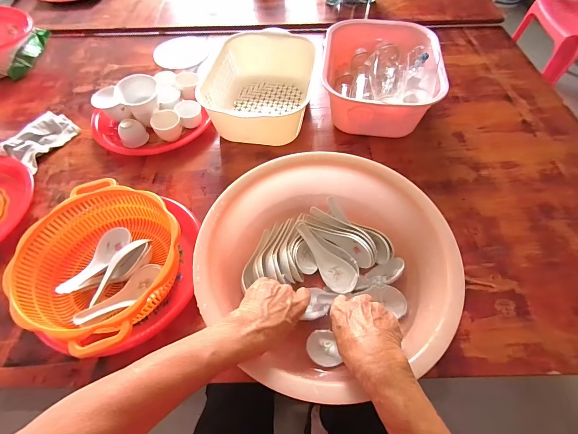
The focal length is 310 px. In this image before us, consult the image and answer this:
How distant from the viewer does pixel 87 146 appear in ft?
2.13

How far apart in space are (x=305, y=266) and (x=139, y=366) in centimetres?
25.2

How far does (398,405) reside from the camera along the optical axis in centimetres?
26.9

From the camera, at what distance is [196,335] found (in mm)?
306

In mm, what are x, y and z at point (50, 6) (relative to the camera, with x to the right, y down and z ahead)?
(-819, -722, 1049)

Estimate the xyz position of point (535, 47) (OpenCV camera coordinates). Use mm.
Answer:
(1136, -779, 1392)

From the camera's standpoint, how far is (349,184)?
512mm

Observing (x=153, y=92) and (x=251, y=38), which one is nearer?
(x=153, y=92)

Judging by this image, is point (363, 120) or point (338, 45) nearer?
point (363, 120)

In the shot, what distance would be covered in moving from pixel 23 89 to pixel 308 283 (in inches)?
34.20

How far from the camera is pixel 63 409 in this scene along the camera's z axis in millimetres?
229

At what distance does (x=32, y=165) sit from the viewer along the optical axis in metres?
0.62

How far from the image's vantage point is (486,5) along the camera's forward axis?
892 millimetres

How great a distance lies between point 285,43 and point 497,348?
70.3 centimetres

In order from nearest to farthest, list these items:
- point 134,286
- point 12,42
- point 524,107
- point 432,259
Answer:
1. point 432,259
2. point 134,286
3. point 524,107
4. point 12,42

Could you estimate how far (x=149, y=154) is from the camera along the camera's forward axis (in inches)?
24.93

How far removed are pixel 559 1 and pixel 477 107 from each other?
3.843 ft

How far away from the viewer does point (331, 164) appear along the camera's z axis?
0.47 m

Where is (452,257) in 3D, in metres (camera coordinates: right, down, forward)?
(0.204, 0.050, 0.384)

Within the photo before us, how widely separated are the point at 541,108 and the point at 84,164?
997 millimetres

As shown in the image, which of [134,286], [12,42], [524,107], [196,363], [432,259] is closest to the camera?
[196,363]

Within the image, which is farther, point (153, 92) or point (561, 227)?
point (153, 92)

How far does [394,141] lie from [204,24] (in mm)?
689
